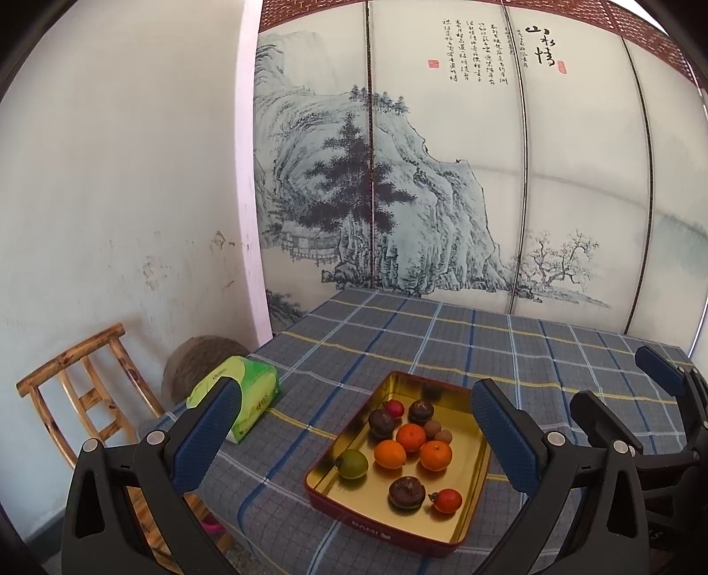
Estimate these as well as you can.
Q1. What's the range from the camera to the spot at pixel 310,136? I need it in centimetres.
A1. 82.6 cm.

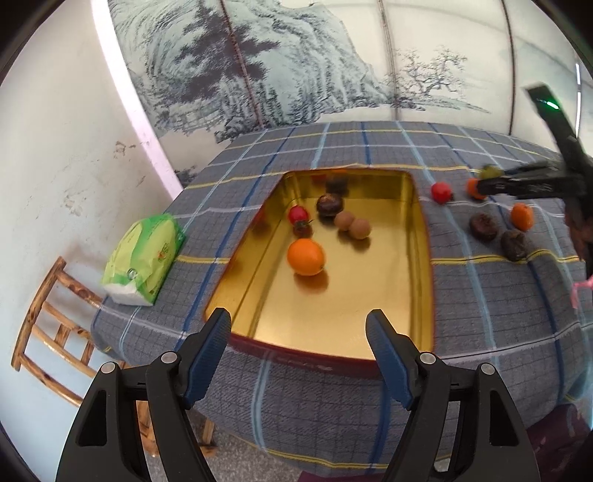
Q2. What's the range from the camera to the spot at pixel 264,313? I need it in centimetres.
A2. 21.9 cm.

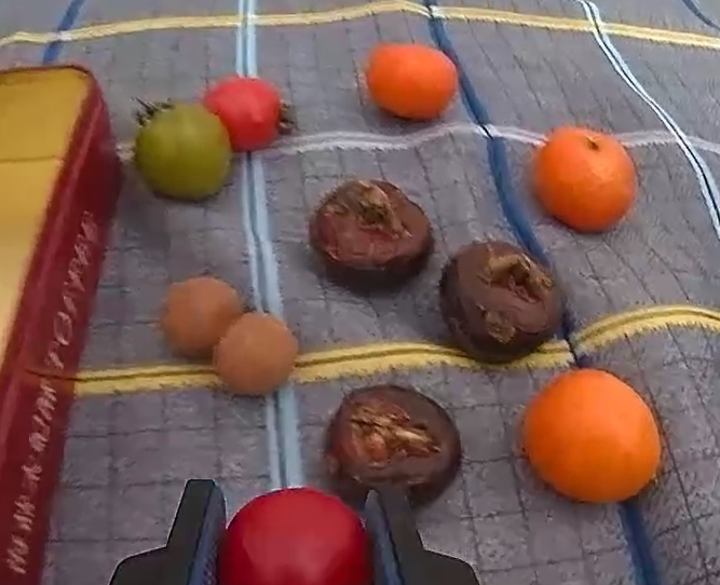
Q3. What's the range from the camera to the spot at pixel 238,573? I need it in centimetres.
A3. 9.9 cm.

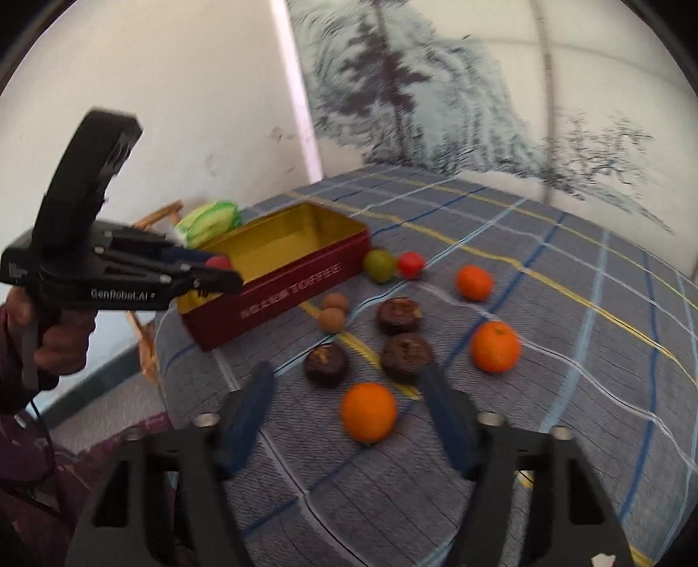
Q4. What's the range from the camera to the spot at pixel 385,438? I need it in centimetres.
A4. 16.3 cm.

